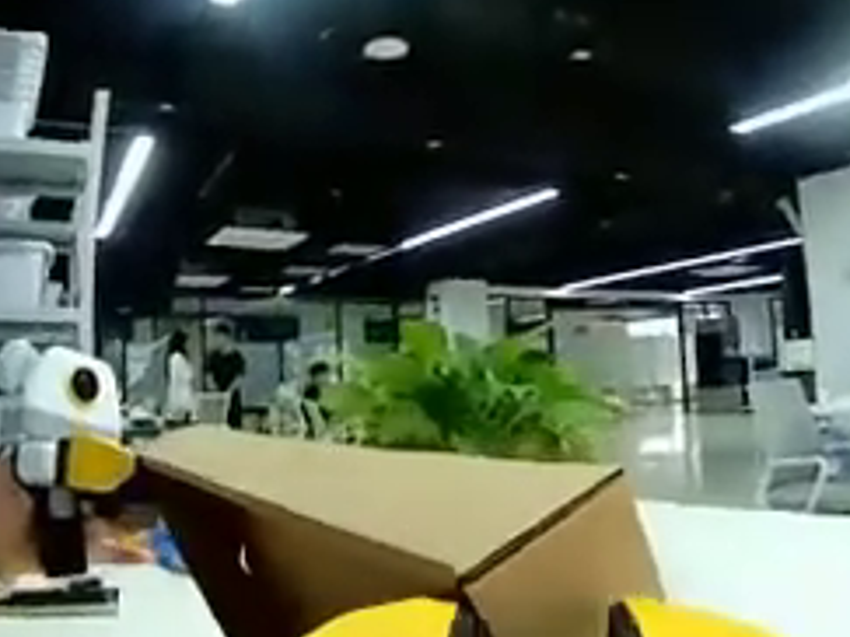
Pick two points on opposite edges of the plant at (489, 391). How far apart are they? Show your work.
True size ≈ 33.4 cm
Edges: (342, 379), (614, 403)
Size in pixels = √((614 - 342)² + (403 - 379)²) = 273 px
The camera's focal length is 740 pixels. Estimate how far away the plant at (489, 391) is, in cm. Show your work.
Depth = focal length · true size / size in pixels = 740 · 33.4 / 273 = 90.5 cm
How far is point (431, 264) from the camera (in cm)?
542.3
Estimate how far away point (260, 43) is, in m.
3.301
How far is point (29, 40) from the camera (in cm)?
216.3
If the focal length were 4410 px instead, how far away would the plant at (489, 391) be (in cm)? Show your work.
Depth = focal length · true size / size in pixels = 4410 · 33.4 / 273 = 539.5 cm
